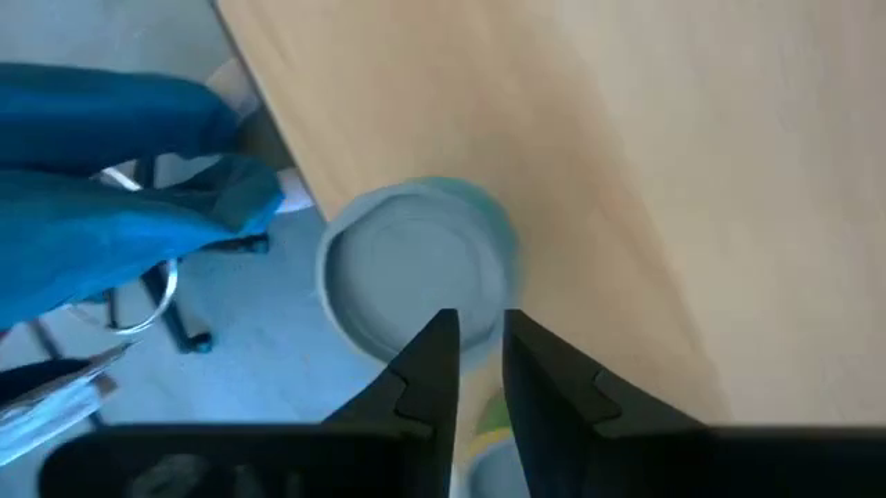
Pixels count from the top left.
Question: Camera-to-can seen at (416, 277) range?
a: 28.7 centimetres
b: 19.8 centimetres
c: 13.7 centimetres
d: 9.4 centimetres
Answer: c

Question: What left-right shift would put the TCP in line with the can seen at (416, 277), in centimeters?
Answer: Left by 1.9 centimetres.

